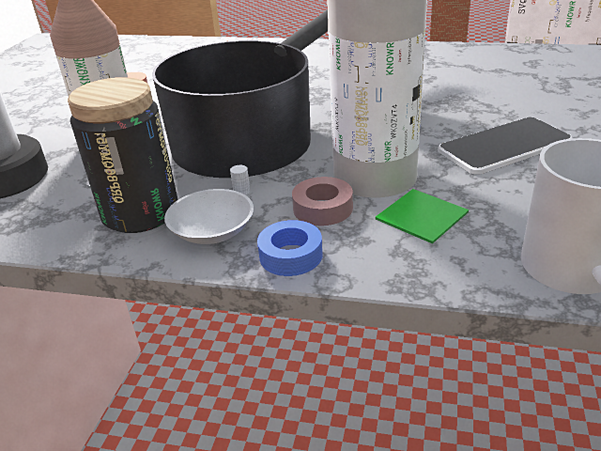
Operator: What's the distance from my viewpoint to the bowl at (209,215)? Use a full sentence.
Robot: The camera's distance to the bowl at (209,215) comes out to 570 mm.
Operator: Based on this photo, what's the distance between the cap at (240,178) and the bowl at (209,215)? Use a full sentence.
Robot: Taking depth into account, the cap at (240,178) and the bowl at (209,215) are 52 mm apart.
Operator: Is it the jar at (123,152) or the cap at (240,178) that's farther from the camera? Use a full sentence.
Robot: For the jar at (123,152) versus the cap at (240,178), the deeper object is the cap.
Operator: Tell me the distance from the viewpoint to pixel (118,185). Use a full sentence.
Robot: Pixel (118,185) lies at roughly 524 mm from the camera.
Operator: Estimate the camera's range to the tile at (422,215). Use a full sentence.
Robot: The distance between the lens and the tile at (422,215) is 549 mm.
